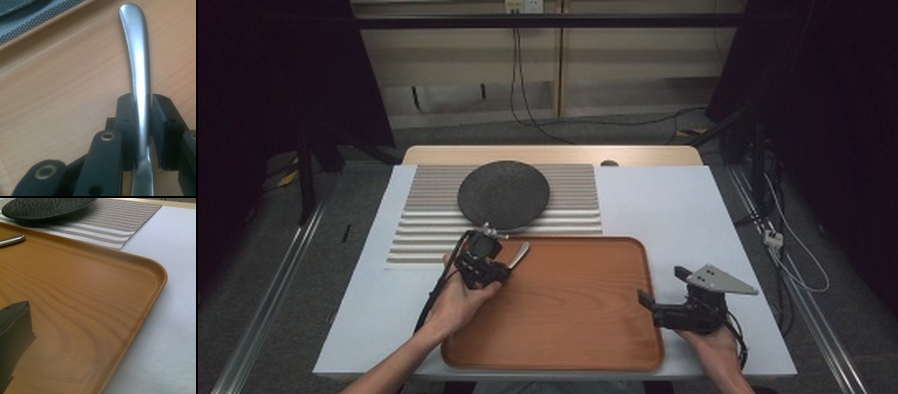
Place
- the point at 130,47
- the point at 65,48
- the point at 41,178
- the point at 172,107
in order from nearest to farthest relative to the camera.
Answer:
the point at 41,178, the point at 172,107, the point at 130,47, the point at 65,48

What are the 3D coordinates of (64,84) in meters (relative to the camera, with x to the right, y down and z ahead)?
(-0.022, -0.009, 0.122)

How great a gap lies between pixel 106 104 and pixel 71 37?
54mm

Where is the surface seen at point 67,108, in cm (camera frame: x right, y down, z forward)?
(-1.9, 0.7, 11.8)

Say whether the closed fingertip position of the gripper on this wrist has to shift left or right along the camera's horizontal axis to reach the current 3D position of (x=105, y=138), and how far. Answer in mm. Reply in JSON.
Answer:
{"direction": "left", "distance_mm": 24}

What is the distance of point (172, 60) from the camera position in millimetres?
120

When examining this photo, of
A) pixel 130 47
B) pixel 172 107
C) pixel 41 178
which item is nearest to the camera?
pixel 41 178

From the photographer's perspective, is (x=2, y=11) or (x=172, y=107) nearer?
(x=172, y=107)

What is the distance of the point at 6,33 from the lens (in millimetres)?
138

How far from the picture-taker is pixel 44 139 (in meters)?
0.115

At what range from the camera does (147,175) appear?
0.084m

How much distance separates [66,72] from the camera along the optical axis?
0.123 metres

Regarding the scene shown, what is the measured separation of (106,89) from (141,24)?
46 millimetres

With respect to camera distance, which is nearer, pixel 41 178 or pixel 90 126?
pixel 41 178

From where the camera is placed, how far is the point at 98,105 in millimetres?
116

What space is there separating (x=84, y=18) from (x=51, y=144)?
0.089m

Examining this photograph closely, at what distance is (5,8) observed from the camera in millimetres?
120

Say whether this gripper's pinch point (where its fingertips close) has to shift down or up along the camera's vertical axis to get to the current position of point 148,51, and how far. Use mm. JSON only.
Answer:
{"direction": "up", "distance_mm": 40}

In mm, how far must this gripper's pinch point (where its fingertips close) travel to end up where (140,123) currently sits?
21

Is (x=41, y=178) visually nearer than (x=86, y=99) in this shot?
Yes

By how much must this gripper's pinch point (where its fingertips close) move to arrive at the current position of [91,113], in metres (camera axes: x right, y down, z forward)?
(-0.031, 0.003, 0.005)

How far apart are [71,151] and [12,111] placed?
4.5cm

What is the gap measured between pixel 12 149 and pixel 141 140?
0.255ft

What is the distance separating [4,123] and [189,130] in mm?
107

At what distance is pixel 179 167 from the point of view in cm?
7.2

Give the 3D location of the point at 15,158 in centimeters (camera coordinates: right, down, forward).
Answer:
(-4.8, 3.6, 11.3)

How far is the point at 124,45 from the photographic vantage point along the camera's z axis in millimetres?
121
